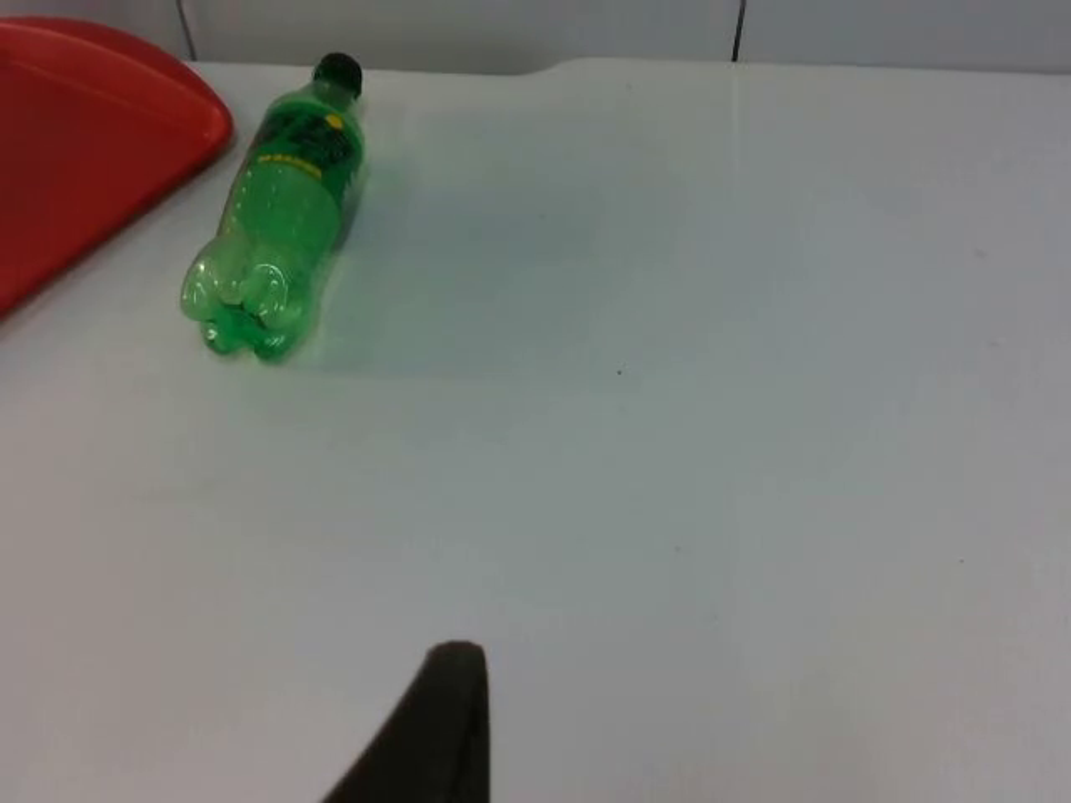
What's the green bottle's width (cm)? 5.9
What's the camera's distance to the red tray (cm)? 66.9
What depth does the camera see the green bottle at (cm)? 50.5
